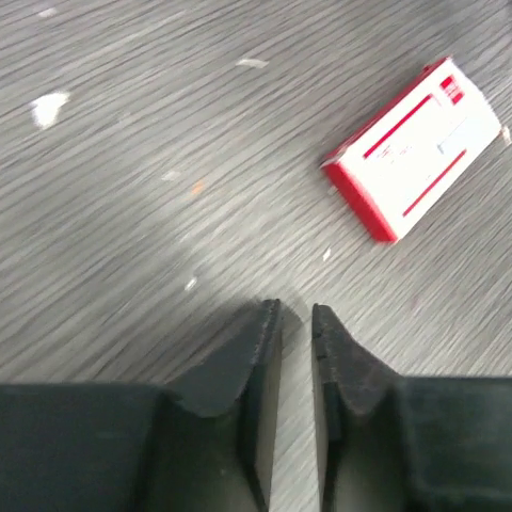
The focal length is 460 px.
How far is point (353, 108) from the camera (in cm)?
17.3
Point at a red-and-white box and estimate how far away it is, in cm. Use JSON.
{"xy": [395, 165], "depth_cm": 16.1}
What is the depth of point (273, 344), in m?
0.119
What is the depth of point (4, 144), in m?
0.122
